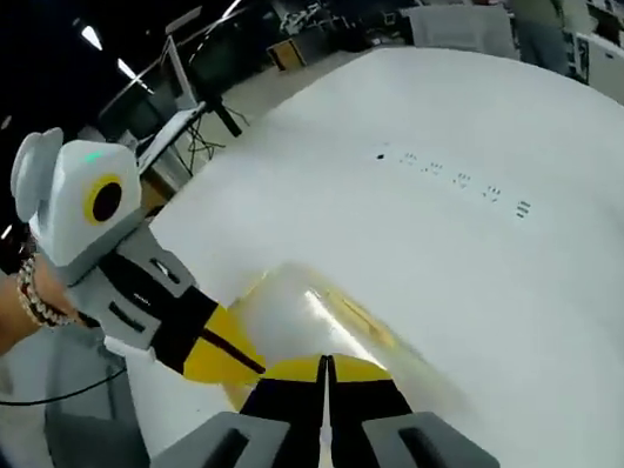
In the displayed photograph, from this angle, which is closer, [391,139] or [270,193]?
[391,139]

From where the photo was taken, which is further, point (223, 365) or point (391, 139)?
point (391, 139)

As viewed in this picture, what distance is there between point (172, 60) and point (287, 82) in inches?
155.40

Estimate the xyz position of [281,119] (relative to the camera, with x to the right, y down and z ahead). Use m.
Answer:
(-0.083, -0.307, 0.614)

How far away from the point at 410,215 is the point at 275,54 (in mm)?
5590

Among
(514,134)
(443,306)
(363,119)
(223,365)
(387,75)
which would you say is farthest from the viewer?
(387,75)

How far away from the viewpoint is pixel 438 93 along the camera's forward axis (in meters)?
0.396

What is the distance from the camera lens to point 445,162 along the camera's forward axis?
0.285m

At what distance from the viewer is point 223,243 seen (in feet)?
1.272

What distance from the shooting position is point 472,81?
1.257 feet

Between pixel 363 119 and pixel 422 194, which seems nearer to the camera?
pixel 422 194

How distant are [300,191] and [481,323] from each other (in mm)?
302

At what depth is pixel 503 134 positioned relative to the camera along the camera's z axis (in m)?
0.268

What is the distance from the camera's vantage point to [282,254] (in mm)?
314

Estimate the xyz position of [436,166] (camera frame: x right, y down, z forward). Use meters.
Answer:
(0.161, -0.090, 0.288)

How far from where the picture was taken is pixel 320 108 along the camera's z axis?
1.810 feet

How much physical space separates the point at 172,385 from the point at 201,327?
9.25 inches

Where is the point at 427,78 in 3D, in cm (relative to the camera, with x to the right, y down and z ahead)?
(26.5, -37.3, 45.8)

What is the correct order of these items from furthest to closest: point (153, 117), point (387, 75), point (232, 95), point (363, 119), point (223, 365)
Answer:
point (232, 95) → point (153, 117) → point (387, 75) → point (363, 119) → point (223, 365)

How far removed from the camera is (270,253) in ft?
1.067

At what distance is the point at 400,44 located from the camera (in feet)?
10.960

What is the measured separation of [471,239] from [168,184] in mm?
2156

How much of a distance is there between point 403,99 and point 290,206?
1.068 ft
